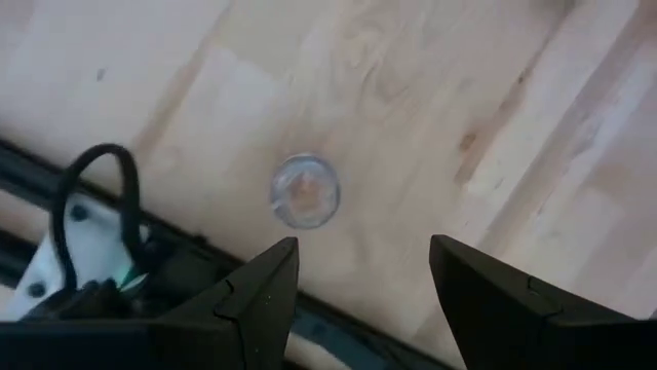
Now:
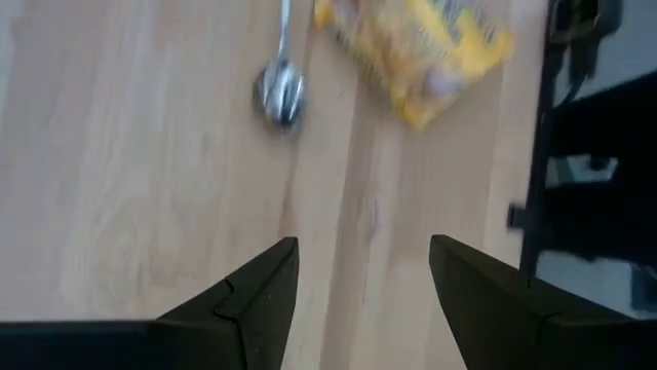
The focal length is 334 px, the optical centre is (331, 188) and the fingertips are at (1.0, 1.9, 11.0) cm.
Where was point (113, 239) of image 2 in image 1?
[359, 31]
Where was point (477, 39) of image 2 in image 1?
out of view
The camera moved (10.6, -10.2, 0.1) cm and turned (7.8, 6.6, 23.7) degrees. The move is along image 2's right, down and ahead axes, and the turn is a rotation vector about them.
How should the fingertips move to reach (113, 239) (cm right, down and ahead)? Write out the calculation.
In image 1: (359, 31)
Lens distortion: small
Corrected for the turn = (359, 31) rotated by (-7.8, -6.6, -23.7) degrees = (268, 91)
Shift in x = 268 - 113 = 155 px
Pixels from centre = 268 - 331 = -63 px
Depth = (focal length · move right - pixels from centre · move ahead) / shift = (334 · 10.6 - (-63) · 0.1) / 155 = (3540.4 - (-6.3)) / 155 = 3546.7 / 155 = 22.9 cm
Right of the camera ≈ -15.1 cm
Down from the camera ≈ 3.6 cm
Offset = (right, down, depth) - fingertips = (-15.1, 3.6, 22.9) - (1.0, 1.9, 11.0) = (-16.1, 1.7, 11.9) cm
Would the fingertips close on that exact spot? no
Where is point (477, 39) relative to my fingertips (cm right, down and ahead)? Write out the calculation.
In image 1: out of view, so can't triangulate
Depth ≈ 25.1 cm
Right of the camera ≈ 11.2 cm
Down from the camera ≈ -11.3 cm
Offset = (right, down, depth) - fingertips = (11.2, -11.3, 25.1) - (1.0, 1.9, 11.0) = (10.2, -13.2, 14.1) cm
Would the fingertips close on that exact spot? no
